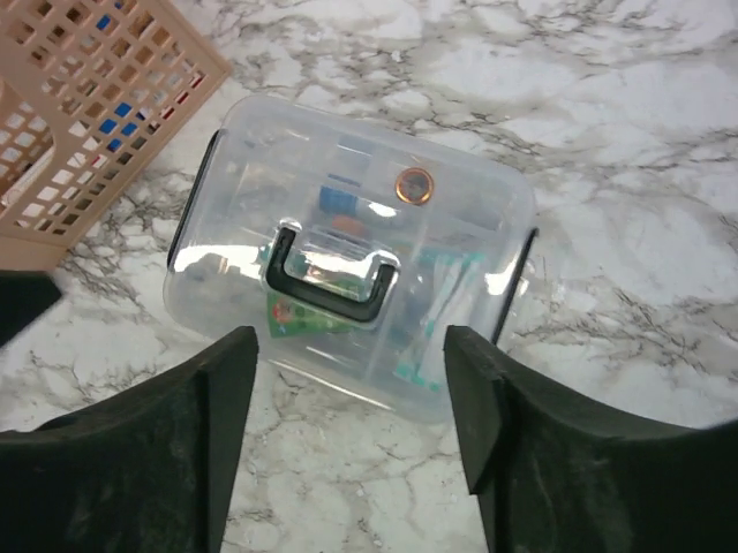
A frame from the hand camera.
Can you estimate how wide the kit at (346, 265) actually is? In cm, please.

22.1

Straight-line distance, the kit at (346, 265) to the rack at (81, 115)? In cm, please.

26.9

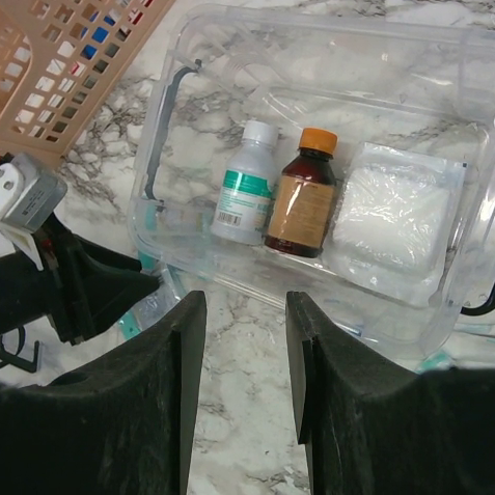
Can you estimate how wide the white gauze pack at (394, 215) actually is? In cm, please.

8.5

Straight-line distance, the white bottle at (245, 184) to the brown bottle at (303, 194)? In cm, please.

5.0

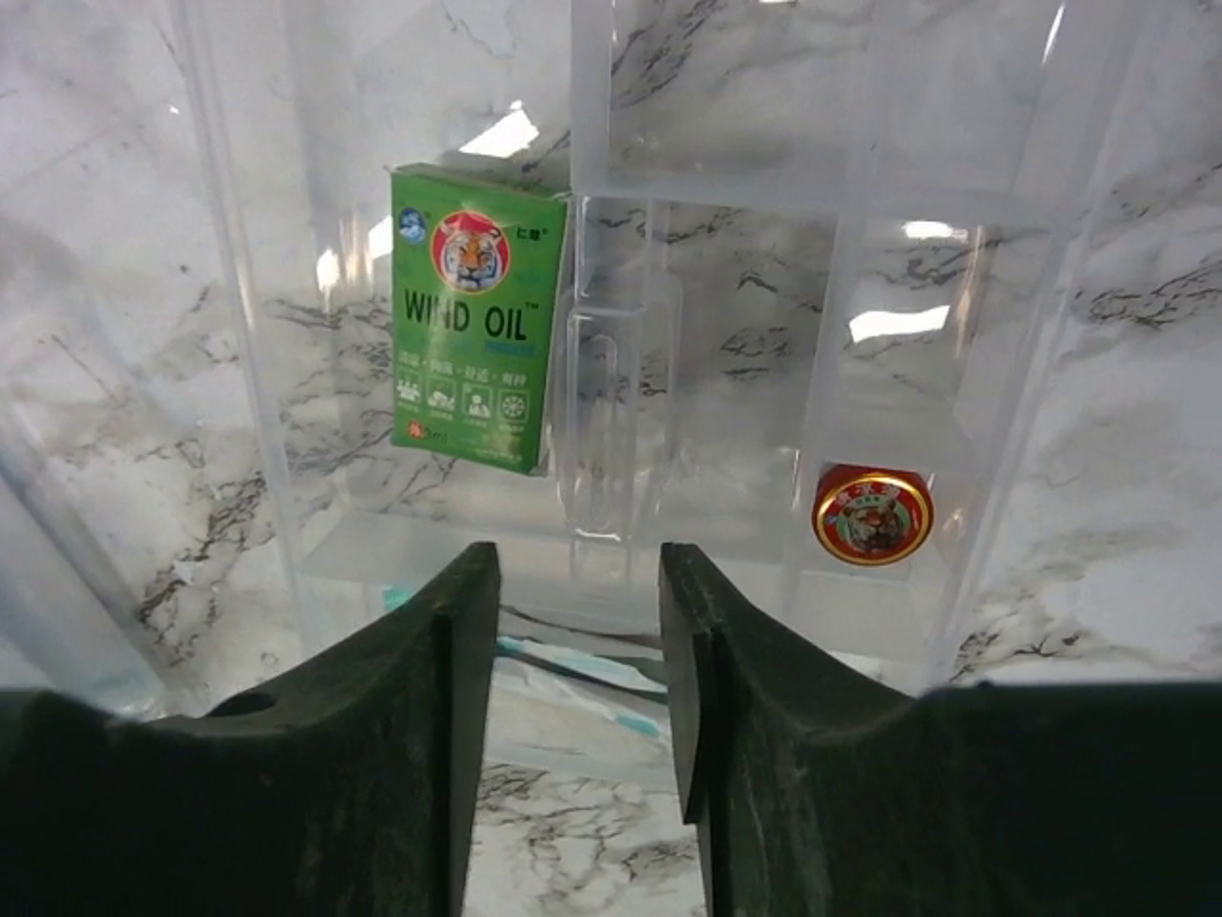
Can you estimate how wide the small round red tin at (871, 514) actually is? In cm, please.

2.6

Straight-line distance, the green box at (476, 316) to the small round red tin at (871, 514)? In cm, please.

9.4

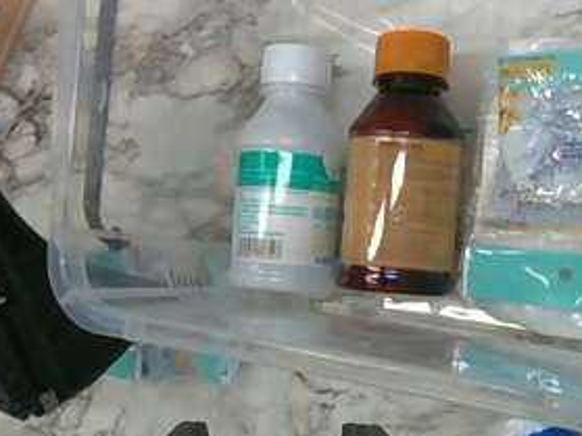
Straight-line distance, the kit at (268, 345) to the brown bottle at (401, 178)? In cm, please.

9.2

